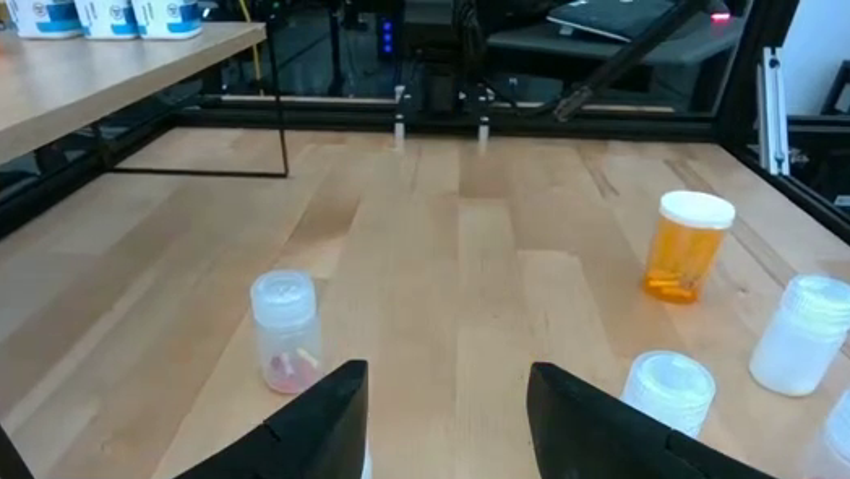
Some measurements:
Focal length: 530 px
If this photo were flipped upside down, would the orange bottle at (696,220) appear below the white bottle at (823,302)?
yes
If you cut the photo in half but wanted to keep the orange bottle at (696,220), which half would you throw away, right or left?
left
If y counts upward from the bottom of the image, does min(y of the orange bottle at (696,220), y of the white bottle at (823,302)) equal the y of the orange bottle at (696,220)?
no
